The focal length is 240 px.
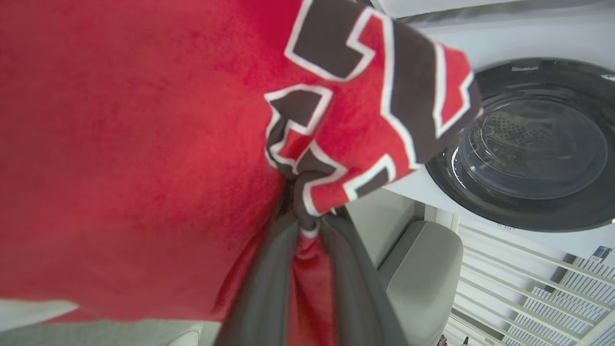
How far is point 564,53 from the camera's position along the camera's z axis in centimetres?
34.0

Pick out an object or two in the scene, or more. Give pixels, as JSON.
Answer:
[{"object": "white slatted rack", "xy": [533, 298]}, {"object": "garment", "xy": [120, 158]}]
